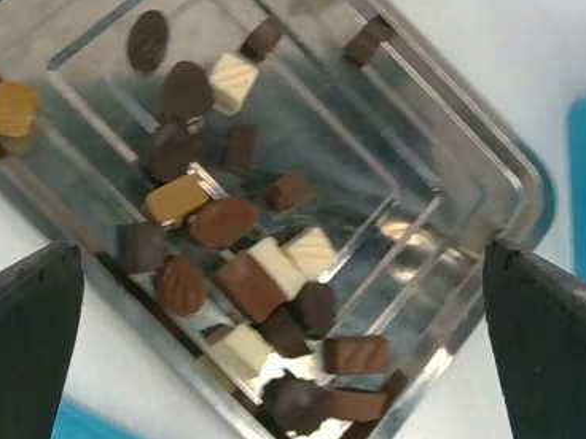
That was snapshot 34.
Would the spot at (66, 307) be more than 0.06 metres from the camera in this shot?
Yes.
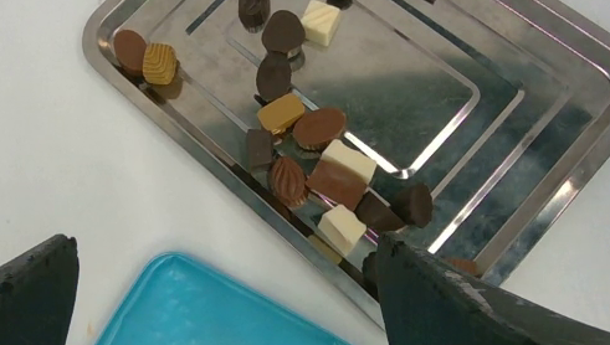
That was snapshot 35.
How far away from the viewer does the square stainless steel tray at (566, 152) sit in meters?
Approximately 0.385 metres.
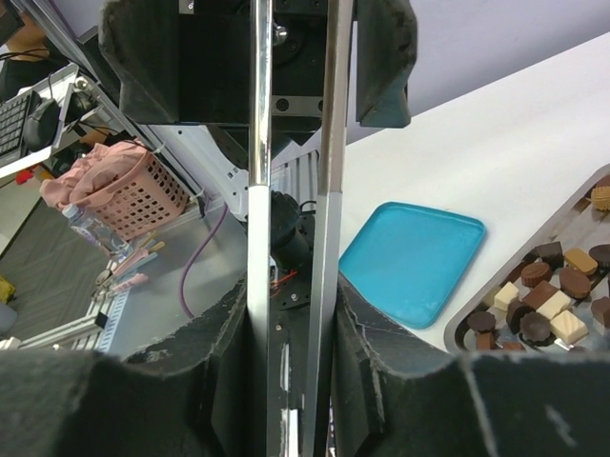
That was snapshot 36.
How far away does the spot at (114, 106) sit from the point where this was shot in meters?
Approximately 0.804 metres.
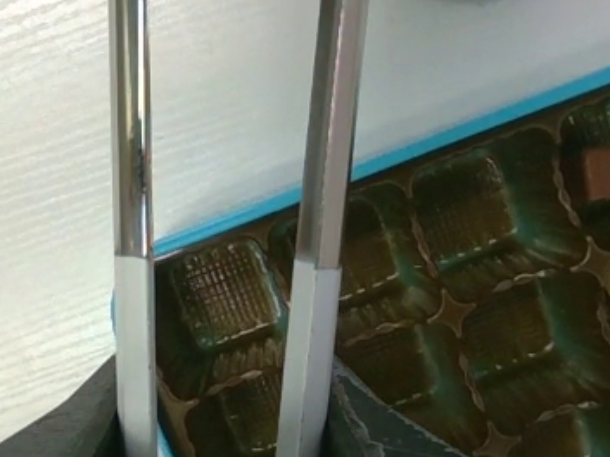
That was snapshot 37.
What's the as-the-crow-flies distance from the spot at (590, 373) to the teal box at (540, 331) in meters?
Approximately 0.019 metres.
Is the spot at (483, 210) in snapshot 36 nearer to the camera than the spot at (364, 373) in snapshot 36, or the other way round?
The spot at (364, 373) in snapshot 36.
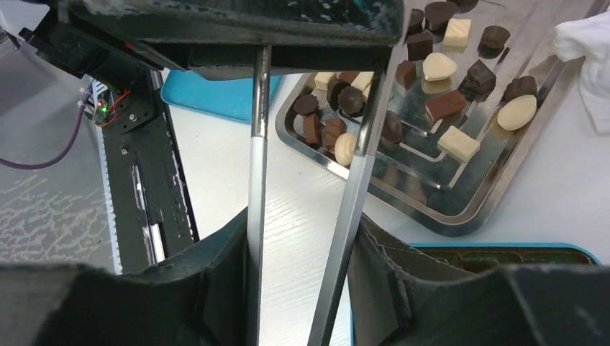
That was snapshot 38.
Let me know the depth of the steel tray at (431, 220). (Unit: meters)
Approximately 0.306 metres.
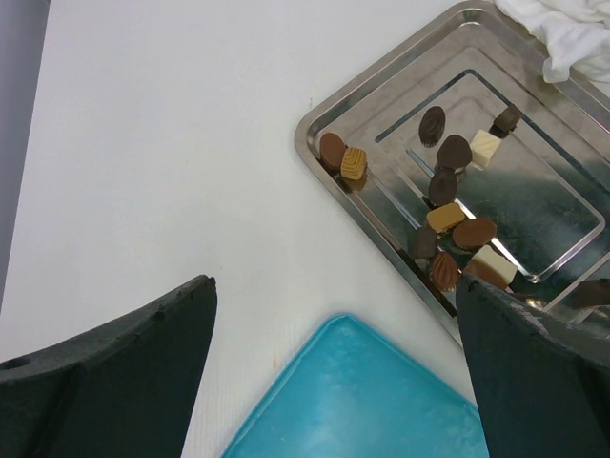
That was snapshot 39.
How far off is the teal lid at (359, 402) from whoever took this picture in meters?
Approximately 0.341 metres.
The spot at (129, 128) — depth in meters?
Approximately 0.469 metres.
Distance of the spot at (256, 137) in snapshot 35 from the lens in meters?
Approximately 0.370 metres.
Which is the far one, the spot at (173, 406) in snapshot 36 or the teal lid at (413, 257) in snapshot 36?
The teal lid at (413, 257) in snapshot 36.
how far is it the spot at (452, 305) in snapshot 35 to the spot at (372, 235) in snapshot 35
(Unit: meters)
Approximately 0.258 metres.
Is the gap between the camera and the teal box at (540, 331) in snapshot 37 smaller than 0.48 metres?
Yes.
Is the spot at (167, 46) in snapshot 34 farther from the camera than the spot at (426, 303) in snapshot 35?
Yes.
